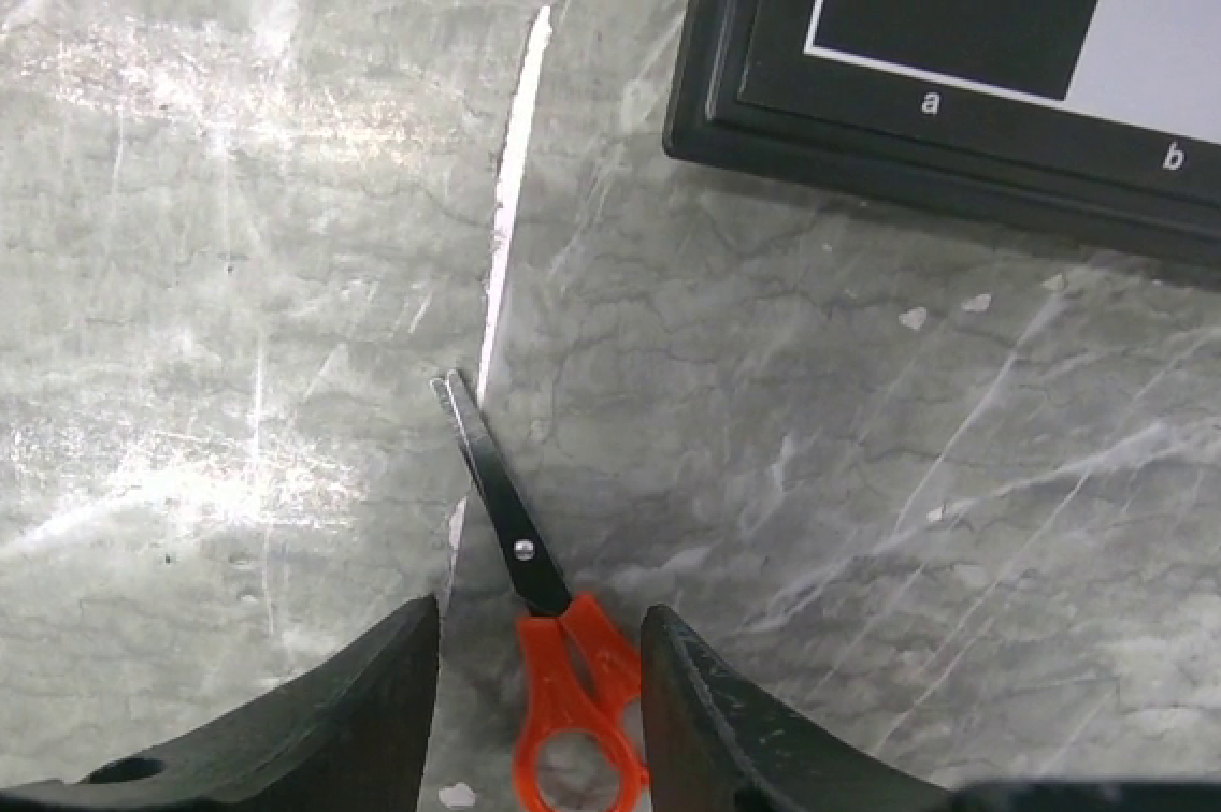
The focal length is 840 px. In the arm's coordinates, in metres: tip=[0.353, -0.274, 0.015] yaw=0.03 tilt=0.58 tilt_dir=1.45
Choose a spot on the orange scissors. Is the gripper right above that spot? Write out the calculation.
Orange scissors: at (559, 619)
Going straight down, the gripper lands at: (534, 613)
Error right in the picture ≈ 0.005 m
Error up in the picture ≈ -0.002 m
Picture right, in the arm's axes = (cos(yaw), sin(yaw)) = (cos(0.03), sin(0.03)) = (1.000, 0.030)
Picture up, in the arm's axes = (-sin(yaw), cos(yaw)) = (-0.030, 1.000)
Move = error right × picture right + error up × picture up = 0.005 × (1.000, 0.030) + (-0.002) × (-0.030, 1.000) = (0.005, -0.002) m
New position = tip + move = (0.353, -0.274) + (0.005, -0.002) = (0.358, -0.276) m
Length of the move = √(0.005² + (-0.002)²) = 0.005 m
Lined up (within 0.02 m)? 0.005 < 0.02, so yes
